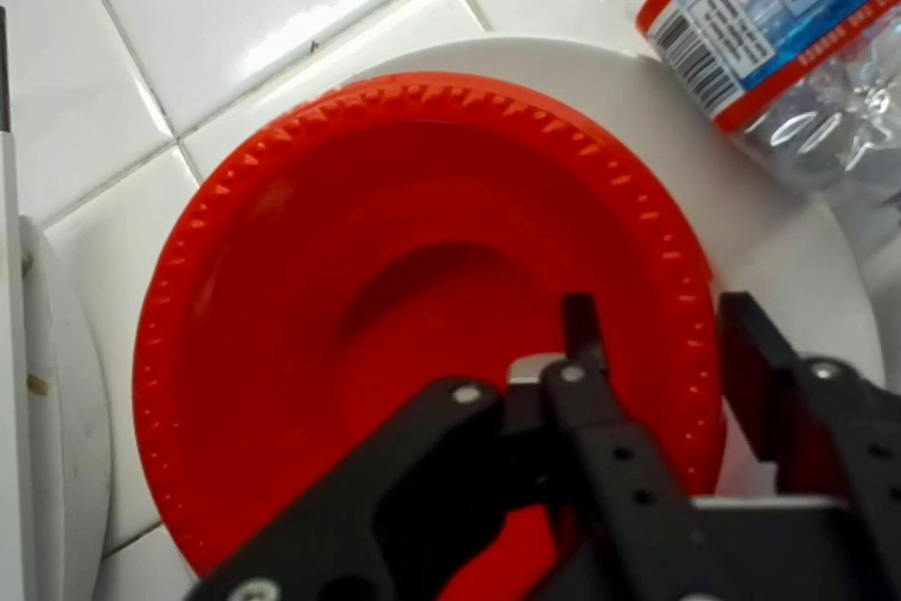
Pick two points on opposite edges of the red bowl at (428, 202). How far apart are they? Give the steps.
Physical size ≈ 14.6 cm
Edge pixels: (135, 351), (703, 258)
Apparent size = sqrt((703 - 135)^2 + (351 - 258)^2) = 576 px
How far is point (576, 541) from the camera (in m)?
0.10
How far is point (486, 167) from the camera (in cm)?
19.3
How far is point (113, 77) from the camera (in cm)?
26.0
